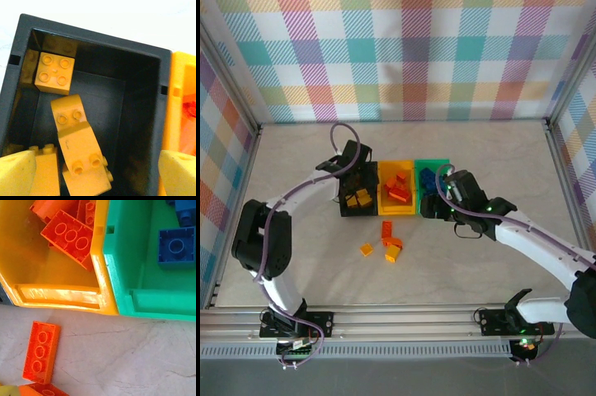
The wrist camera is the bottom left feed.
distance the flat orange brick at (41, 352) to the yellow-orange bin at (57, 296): 7.7 cm.
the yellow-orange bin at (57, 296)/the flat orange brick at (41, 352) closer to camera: The yellow-orange bin.
